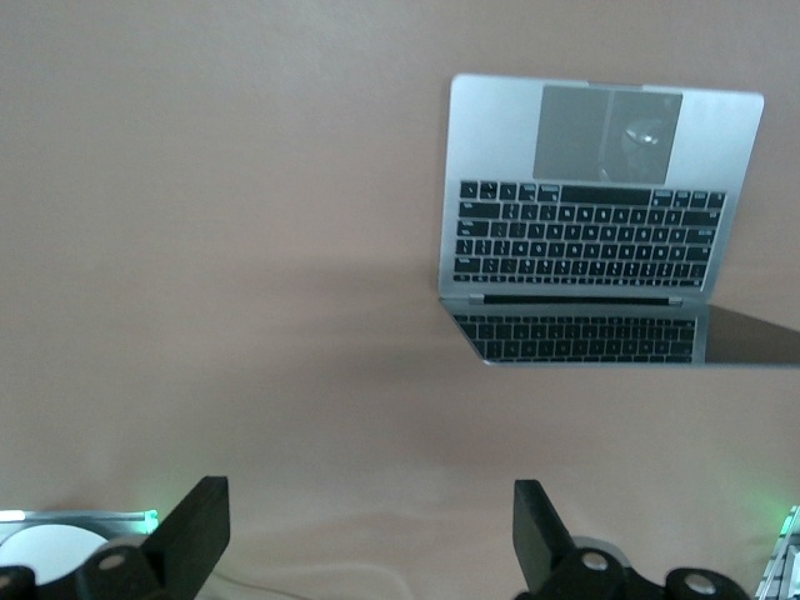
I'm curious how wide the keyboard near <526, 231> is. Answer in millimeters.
99 millimeters.
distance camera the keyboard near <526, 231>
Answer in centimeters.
48.0 centimeters.
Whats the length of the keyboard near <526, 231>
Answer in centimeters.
27.1 centimeters.
